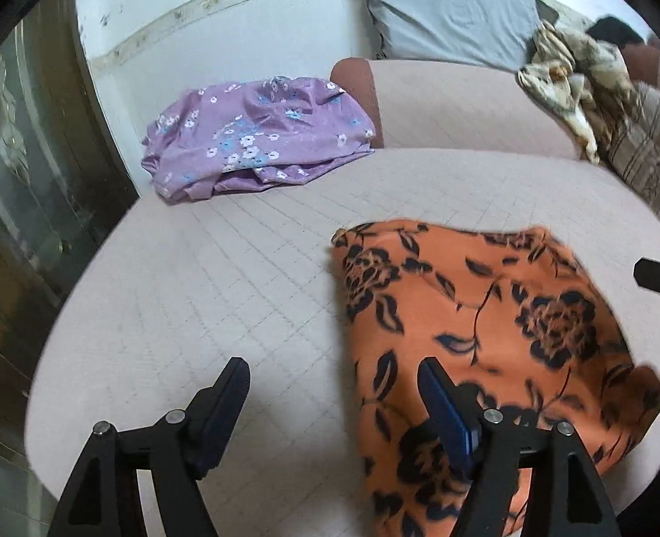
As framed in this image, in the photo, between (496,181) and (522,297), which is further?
(496,181)

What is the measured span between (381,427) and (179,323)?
23.7 centimetres

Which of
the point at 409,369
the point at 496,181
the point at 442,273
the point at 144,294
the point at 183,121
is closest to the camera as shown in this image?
the point at 409,369

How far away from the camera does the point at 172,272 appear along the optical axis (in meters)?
0.33

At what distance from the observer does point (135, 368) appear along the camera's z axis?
8.83 inches

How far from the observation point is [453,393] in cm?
8.0

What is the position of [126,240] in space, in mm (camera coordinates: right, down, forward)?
(-408, -64, 441)

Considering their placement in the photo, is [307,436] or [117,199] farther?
[117,199]

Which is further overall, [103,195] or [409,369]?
[103,195]

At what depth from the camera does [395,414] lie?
5.10 inches

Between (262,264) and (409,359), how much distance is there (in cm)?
21.9

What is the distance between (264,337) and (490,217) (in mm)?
333

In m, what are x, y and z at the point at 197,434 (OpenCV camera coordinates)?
(-0.038, 0.047, 0.062)

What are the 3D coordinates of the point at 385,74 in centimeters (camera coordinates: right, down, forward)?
(13.0, -46.6, 52.9)

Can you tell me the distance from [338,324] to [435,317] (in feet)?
0.33

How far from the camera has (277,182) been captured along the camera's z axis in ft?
1.51

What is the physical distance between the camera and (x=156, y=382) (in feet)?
0.69

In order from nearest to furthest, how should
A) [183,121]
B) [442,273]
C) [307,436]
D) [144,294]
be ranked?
[307,436] → [442,273] → [144,294] → [183,121]

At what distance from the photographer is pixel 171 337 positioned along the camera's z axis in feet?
0.82

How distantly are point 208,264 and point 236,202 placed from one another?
158 millimetres

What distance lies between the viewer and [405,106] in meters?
0.54

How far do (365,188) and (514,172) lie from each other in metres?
0.32

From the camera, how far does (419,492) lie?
92 millimetres
